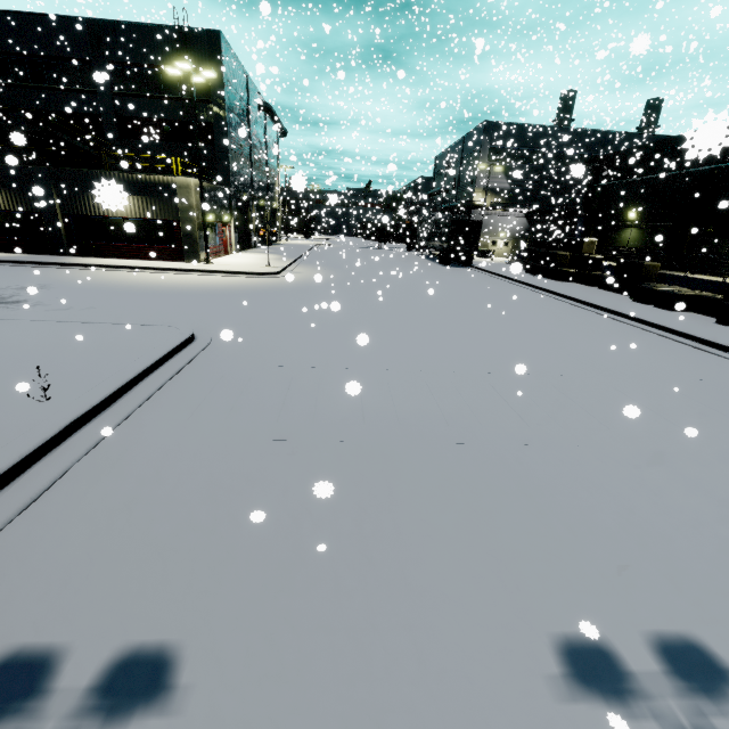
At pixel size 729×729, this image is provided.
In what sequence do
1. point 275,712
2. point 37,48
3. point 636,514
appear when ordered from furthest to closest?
1. point 37,48
2. point 636,514
3. point 275,712

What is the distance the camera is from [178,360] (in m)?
7.91

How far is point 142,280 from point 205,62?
19.8 meters

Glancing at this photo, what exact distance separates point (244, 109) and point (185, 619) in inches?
1597

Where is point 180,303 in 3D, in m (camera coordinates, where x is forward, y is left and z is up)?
(13.37, 6.75, 2.23)

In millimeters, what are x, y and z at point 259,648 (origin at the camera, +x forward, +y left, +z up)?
(2750, 795, -2144)

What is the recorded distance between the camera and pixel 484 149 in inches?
1703

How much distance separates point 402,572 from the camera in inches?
135

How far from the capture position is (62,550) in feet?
11.2

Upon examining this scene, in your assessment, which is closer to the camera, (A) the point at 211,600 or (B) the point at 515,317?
(A) the point at 211,600

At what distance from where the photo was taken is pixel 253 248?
120ft

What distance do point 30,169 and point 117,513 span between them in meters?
27.2

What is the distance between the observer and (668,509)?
4445 millimetres

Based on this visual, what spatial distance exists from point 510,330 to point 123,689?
12285 mm

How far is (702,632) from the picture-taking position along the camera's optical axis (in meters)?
3.04

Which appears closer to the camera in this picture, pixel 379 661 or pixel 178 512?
pixel 379 661

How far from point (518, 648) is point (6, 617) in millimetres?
4021

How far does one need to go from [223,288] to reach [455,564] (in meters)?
15.9

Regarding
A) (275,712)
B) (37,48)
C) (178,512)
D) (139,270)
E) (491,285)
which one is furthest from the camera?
(37,48)

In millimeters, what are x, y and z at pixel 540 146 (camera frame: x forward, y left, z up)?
(43625, -21063, 26107)

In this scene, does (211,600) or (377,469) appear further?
(377,469)

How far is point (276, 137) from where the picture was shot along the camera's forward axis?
158 feet

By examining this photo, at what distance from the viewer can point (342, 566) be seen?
3.44 metres
